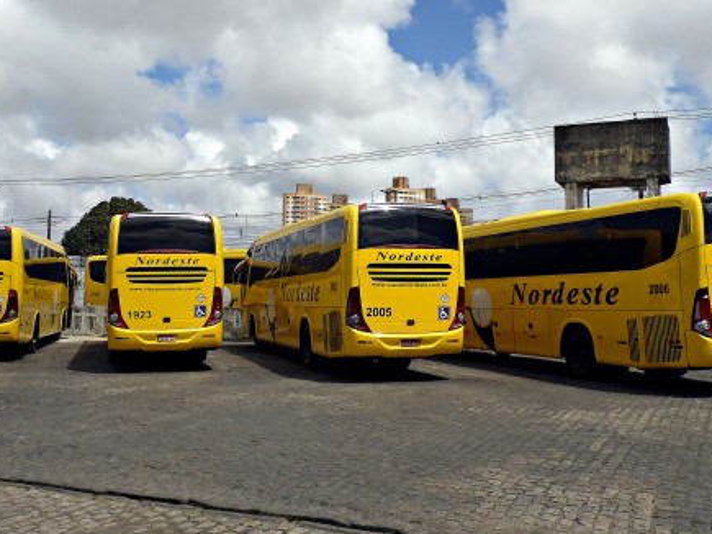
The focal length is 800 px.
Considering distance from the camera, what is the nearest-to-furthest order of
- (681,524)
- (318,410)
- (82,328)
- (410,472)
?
(681,524) < (410,472) < (318,410) < (82,328)

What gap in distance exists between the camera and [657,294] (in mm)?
13823

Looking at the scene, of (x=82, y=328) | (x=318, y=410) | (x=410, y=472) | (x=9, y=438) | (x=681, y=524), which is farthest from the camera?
(x=82, y=328)

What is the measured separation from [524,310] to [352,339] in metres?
4.63

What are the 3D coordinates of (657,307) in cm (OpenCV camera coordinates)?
(507, 67, 1380)

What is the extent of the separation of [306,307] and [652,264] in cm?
711

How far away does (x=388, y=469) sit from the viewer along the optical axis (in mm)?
7438

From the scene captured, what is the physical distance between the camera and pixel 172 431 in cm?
934

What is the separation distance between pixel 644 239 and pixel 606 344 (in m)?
2.08

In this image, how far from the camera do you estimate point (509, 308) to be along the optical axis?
59.5 ft

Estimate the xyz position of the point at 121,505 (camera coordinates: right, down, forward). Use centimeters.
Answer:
(-181, 184, 628)

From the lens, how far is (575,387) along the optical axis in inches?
562

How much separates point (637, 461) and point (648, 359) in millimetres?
6515

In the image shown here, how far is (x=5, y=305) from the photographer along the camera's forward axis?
19.0m

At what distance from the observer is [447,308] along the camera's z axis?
1522 cm

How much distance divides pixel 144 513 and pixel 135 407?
18.3 ft

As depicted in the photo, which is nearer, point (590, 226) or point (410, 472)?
point (410, 472)

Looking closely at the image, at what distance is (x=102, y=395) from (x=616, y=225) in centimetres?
940

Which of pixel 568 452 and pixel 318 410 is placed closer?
pixel 568 452

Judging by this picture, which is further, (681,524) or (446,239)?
(446,239)

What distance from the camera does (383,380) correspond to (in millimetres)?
15282

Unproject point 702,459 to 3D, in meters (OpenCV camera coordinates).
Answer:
(3.33, 1.84, 7.97)

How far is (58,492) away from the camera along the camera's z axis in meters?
6.66
